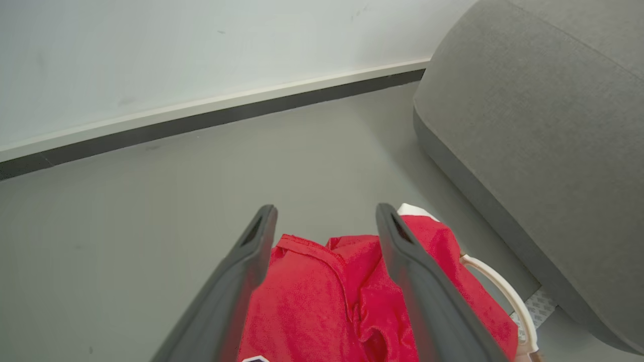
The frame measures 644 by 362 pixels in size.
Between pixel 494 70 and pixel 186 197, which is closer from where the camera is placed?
pixel 494 70

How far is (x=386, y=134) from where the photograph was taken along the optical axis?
2.061 ft

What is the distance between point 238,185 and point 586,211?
544 mm

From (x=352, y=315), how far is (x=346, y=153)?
0.39m

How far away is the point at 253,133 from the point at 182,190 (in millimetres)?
202

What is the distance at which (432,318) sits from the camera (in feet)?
0.20

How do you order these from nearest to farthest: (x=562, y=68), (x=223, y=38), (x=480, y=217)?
(x=562, y=68), (x=223, y=38), (x=480, y=217)

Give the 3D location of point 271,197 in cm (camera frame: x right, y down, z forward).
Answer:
(-9.9, 1.2, 48.9)

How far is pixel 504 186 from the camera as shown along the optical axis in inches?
15.12

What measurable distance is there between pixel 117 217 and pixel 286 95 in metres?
0.42

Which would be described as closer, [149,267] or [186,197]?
[149,267]

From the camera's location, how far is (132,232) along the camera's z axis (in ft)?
1.37

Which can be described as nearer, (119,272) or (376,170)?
(119,272)

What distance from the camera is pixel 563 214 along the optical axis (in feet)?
1.05

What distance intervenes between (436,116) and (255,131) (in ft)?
1.29

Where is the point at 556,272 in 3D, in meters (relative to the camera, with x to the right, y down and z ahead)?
(0.357, 0.124, 0.356)

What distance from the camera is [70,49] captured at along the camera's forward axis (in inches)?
13.92

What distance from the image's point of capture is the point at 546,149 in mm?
316

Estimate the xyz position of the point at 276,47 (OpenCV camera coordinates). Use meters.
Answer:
(-0.093, -0.298, 0.503)

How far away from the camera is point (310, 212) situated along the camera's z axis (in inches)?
18.90

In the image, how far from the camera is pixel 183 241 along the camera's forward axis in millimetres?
420

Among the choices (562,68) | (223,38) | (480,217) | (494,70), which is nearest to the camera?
(562,68)
